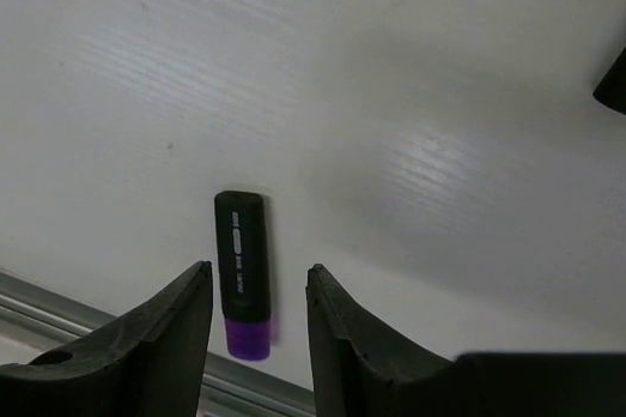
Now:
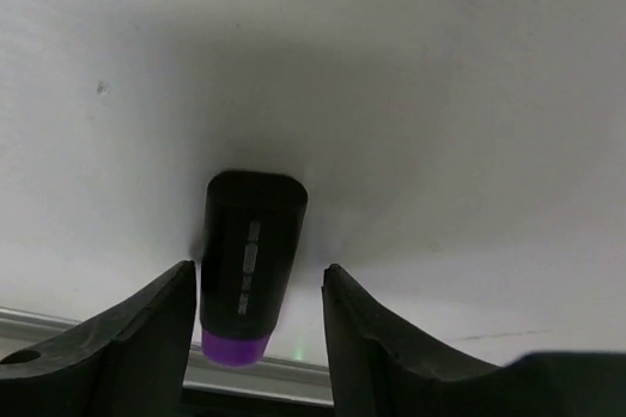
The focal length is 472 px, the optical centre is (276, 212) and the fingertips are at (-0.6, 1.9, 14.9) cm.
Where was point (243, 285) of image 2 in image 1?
[237, 265]
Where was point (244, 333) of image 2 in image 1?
[246, 313]
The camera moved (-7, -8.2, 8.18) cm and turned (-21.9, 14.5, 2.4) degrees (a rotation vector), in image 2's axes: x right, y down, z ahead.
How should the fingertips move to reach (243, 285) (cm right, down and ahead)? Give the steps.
In image 1: (237, 265)
Lens distortion: small
Corrected for the turn = (237, 265) rotated by (21.9, -14.5, -2.4) degrees = (105, 82)
Shift in y = 82 - 285 = -203 px
Pixels from centre = 82 - 212 = -130 px
Depth = (focal length × move down - pixels from centre × move ahead) / shift = (472 × (-8.2) - (-130) × 8.18) / (-203) = (-3870.4 - (-1063.4)) / (-203) = -2807 / (-203) = 13.8 cm
Right of the camera = (x - centre x) × depth / focal length = (243 - 276) × 13.8 / 472 = -1.0 cm
Down from the camera = (y - centre y) × depth / focal length = (285 - 212) × 13.8 / 472 = 2.1 cm
From the fingertips = (right, down, depth) - fingertips = (-1.0, 2.1, 13.8) - (-0.6, 1.9, 14.9) = (-0.4, 0.2, -1.1) cm
Between the fingers? yes
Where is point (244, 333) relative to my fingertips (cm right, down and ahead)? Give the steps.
In image 1: (246, 313)
Lens distortion: small
Corrected for the turn = (246, 313) rotated by (21.9, -14.5, -2.4) degrees = (121, 134)
Shift in y = 134 - 333 = -199 px
Pixels from centre = 134 - 212 = -78 px
Depth = (focal length × move down - pixels from centre × move ahead) / shift = (472 × (-8.2) - (-78) × 8.18) / (-199) = (-3870.4 - (-638.04)) / (-199) = -3232.36 / (-199) = 16.2 cm
Right of the camera = (x - centre x) × depth / focal length = (244 - 276) × 16.2 / 472 = -1.1 cm
Down from the camera = (y - centre y) × depth / focal length = (333 - 212) × 16.2 / 472 = 4.2 cm
From the fingertips = (right, down, depth) - fingertips = (-1.1, 4.2, 16.2) - (-0.6, 1.9, 14.9) = (-0.5, 2.3, 1.3) cm
Between the fingers? no
